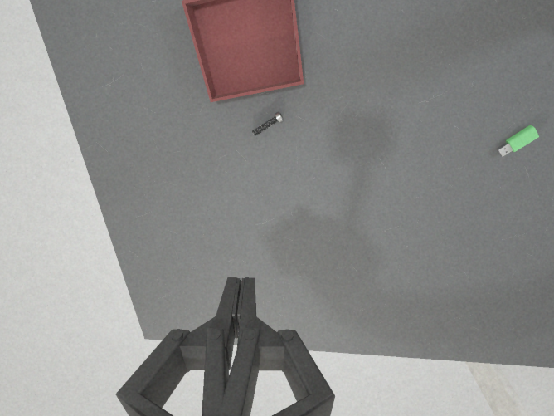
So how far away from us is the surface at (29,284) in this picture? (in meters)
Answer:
1.875 meters
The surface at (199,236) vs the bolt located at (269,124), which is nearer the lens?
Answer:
The bolt located at (269,124)
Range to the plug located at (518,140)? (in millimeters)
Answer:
328 millimeters
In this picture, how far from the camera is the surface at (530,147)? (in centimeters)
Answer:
34.1 centimeters
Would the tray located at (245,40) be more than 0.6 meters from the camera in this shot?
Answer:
No
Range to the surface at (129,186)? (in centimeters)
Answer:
38.3 centimeters
